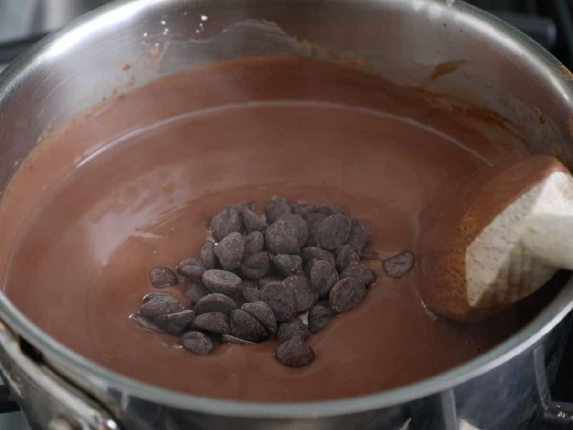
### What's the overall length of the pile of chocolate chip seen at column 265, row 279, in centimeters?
8.0 cm

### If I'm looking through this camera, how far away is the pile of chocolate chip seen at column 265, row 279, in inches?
13.9 in

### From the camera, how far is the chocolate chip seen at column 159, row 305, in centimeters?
33.4 cm

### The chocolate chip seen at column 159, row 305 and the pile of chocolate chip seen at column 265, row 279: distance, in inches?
1.5 in

